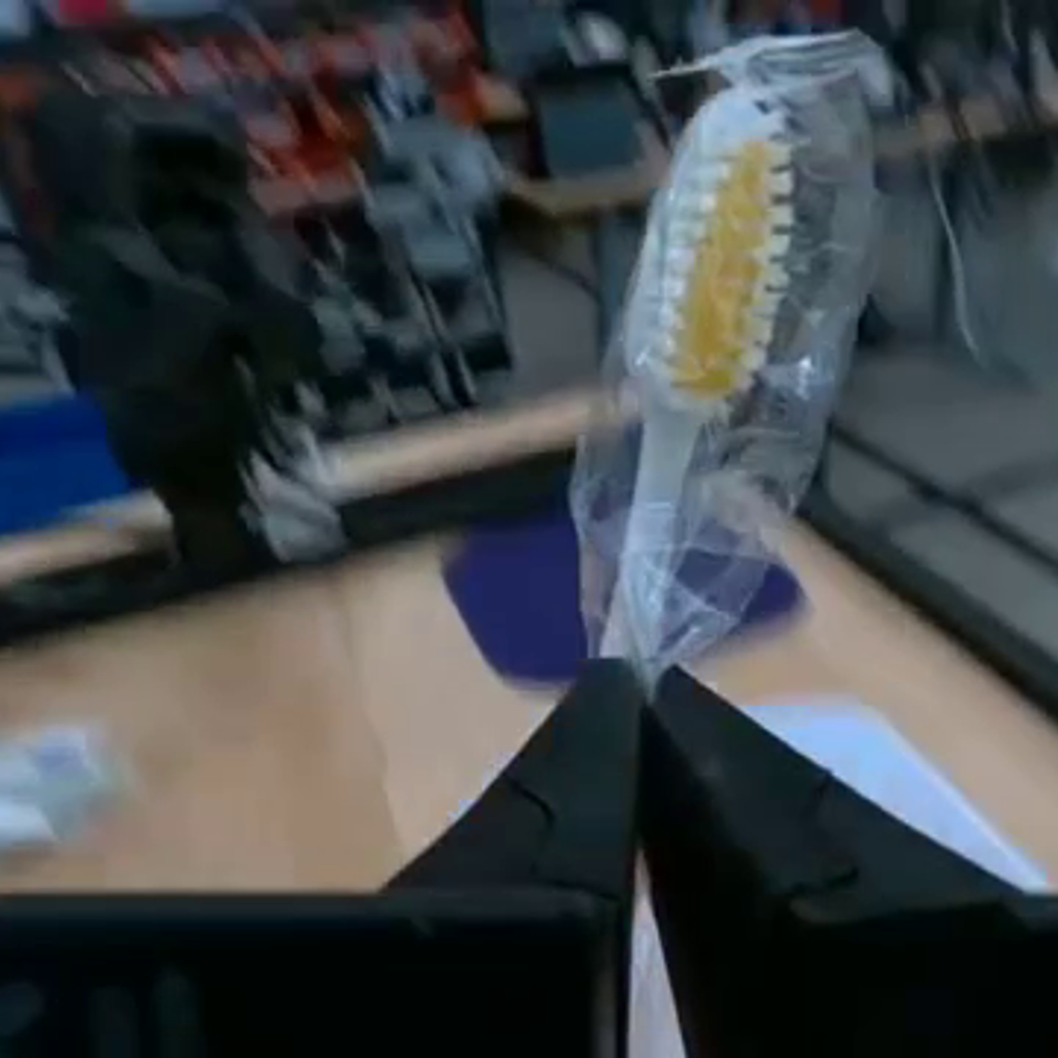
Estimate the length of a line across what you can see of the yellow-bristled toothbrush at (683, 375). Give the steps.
True size ≈ 5.8 cm
Edges: (606, 654), (759, 105)
Size in pixels = √((759 − 606)² + (654 − 105)²) = 570 px
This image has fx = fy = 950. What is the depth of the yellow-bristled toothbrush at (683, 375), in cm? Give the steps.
Distance from the camera = focal length × true size / size in pixels = 950 × 5.8 / 570 = 9.7 cm
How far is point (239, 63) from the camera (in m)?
1.895
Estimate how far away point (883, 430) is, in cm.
260.0
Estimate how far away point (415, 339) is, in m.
2.206
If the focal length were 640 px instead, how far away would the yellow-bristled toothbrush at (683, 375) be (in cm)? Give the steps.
Distance from the camera = focal length × true size / size in pixels = 640 × 5.8 / 570 = 6.5 cm
